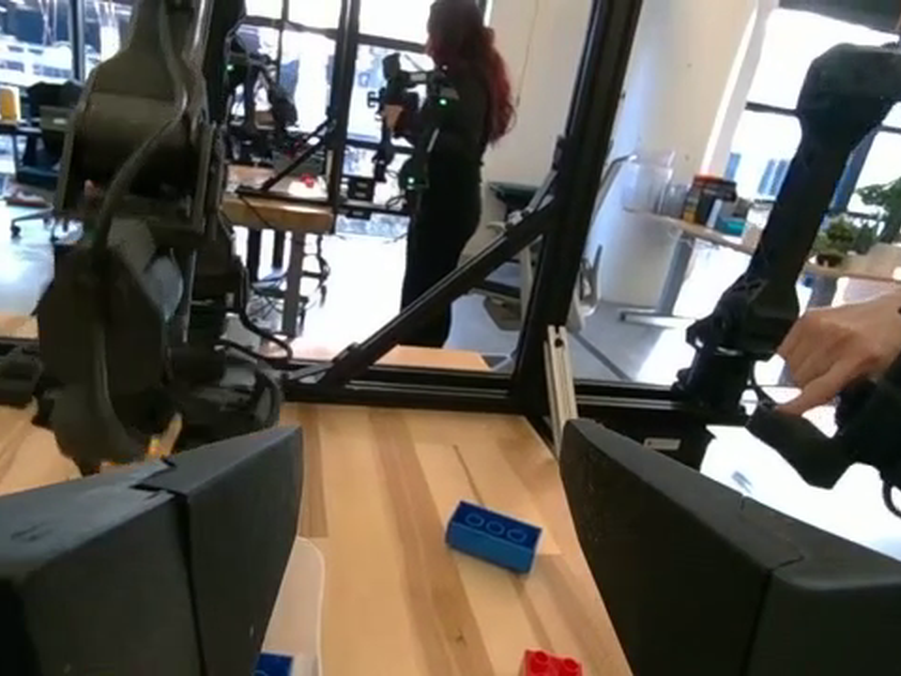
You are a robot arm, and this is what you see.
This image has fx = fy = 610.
Q1. Before approaching the blue block near (488, 536), how far must I move horizontally and vertically to be lined up?
A1. Right 71 millimetres, then down 228 millimetres.

Q2. 700 millimetres forward along the gripper axis — would that still leave it short of the blue block near (488, 536)? Return a boolean.
A2. False

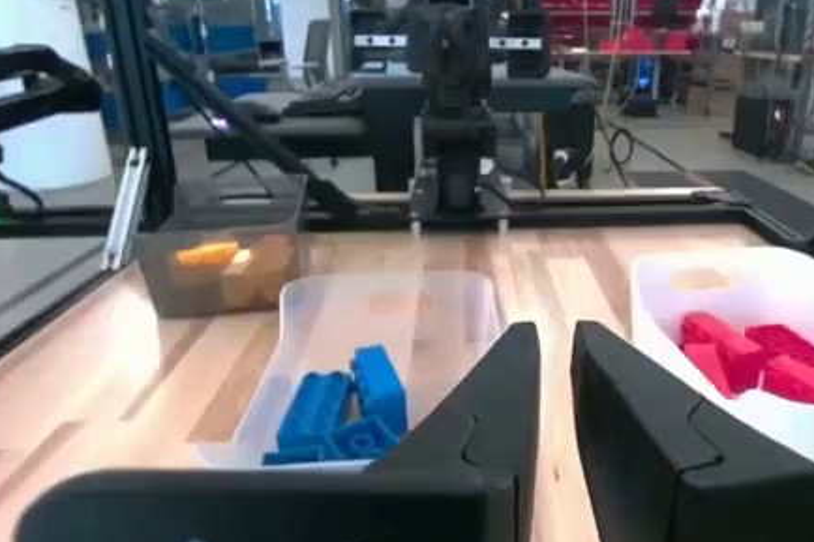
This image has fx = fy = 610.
Q3. Before approaching the blue block near (379, 383), how far must I move horizontally and vertically to be lined up?
A3. Left 81 millimetres, then down 151 millimetres.

Q4. 200 millimetres forward along the gripper axis — would that still leave it short of the red block near (775, 336)? Return a boolean.
A4. True

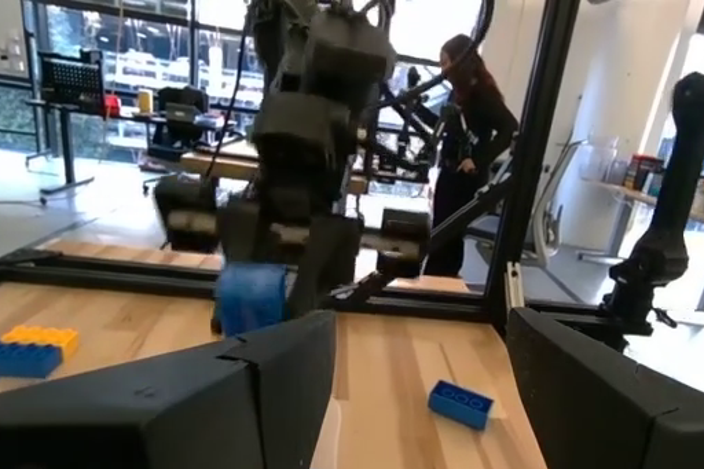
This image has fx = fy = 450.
Q5. Before approaching the blue block near (455, 403), how far must I move horizontally and vertically to be lined up?
A5. Right 70 millimetres, then down 263 millimetres.

Q6. 210 millimetres forward along the gripper axis — would that still leave it short of the blue block near (455, 403)? Return a boolean.
A6. True

